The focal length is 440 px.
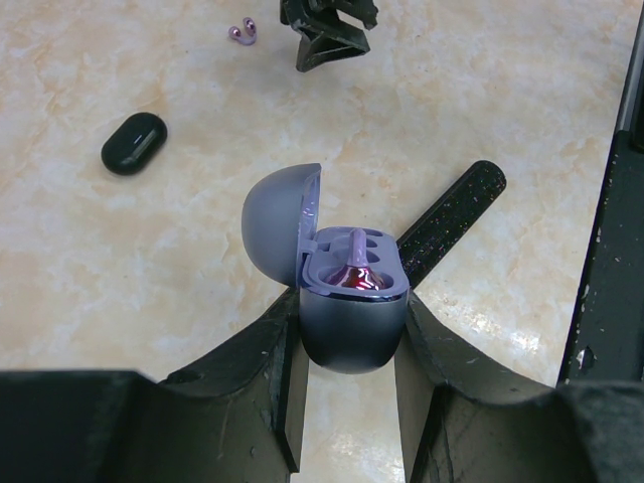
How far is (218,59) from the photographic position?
46.9 centimetres

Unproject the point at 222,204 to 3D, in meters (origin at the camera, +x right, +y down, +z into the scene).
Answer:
(-0.090, -0.034, 0.404)

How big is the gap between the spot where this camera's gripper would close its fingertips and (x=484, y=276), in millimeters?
280

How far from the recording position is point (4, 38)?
463mm

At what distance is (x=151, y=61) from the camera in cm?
46.3

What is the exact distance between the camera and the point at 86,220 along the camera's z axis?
0.391 m

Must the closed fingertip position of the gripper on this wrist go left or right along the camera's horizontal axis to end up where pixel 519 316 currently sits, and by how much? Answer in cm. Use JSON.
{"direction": "right", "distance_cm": 16.8}

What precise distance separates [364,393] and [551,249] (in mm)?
228

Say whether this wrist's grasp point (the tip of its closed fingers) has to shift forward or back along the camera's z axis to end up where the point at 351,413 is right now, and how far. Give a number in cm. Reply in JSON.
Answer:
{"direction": "forward", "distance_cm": 19.2}

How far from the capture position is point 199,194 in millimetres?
407

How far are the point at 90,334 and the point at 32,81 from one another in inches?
10.59

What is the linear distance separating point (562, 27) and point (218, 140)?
0.450m

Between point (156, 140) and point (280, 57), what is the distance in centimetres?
16.6

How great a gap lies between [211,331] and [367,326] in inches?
11.19

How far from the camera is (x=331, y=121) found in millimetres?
448

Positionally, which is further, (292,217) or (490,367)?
(292,217)

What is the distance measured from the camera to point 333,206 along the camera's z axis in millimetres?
410

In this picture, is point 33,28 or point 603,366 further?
point 33,28

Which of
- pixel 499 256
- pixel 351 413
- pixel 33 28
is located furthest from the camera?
pixel 33 28

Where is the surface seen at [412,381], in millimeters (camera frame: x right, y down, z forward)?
(17, 26, 79)

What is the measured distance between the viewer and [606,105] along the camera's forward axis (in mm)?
481

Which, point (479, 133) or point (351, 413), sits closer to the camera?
point (351, 413)

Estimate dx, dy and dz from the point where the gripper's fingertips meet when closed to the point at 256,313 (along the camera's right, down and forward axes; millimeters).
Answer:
(-64, 41, 219)

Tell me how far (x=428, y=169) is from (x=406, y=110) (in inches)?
2.95

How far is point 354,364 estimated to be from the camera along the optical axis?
0.344 feet

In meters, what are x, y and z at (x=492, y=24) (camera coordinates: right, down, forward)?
(0.210, -0.267, 0.518)

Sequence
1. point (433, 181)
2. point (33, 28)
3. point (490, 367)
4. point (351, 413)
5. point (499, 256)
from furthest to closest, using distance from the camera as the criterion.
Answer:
1. point (33, 28)
2. point (433, 181)
3. point (499, 256)
4. point (351, 413)
5. point (490, 367)
